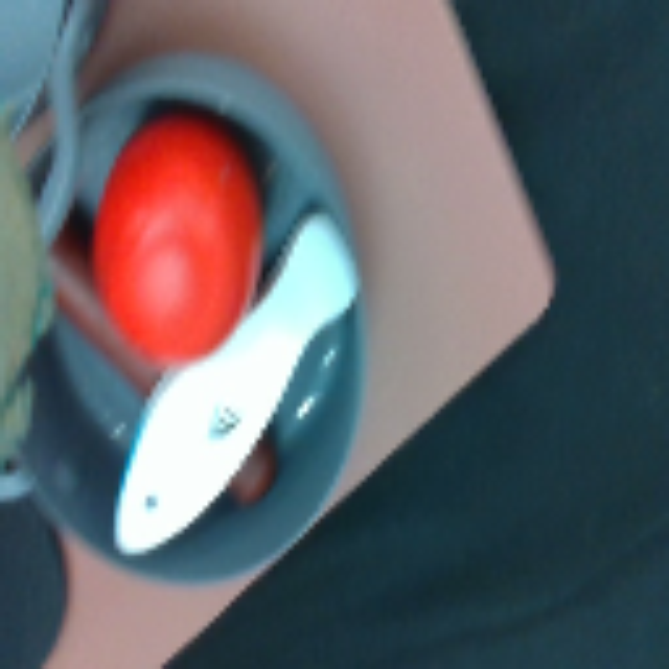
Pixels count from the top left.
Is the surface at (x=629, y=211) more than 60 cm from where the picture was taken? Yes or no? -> No.
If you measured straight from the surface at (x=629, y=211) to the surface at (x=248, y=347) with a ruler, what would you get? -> The actual distance between the surface at (x=629, y=211) and the surface at (x=248, y=347) is close to 15.7 cm.
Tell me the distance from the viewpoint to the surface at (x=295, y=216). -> The surface at (x=295, y=216) appears at a camera distance of 25.0 cm.
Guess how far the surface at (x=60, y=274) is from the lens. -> Measured from the camera, the surface at (x=60, y=274) is 24.4 cm away.
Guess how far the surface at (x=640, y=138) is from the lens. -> The surface at (x=640, y=138) has a depth from the camera of 24.9 cm.
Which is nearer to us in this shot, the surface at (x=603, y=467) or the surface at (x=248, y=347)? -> Of the surface at (x=603, y=467) and the surface at (x=248, y=347), the shallower in depth is the surface at (x=248, y=347).
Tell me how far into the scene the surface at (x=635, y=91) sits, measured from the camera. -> The estimated depth of the surface at (x=635, y=91) from the camera is 24.3 cm.
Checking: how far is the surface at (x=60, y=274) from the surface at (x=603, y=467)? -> The Euclidean distance from the surface at (x=60, y=274) to the surface at (x=603, y=467) measures 24.4 cm.
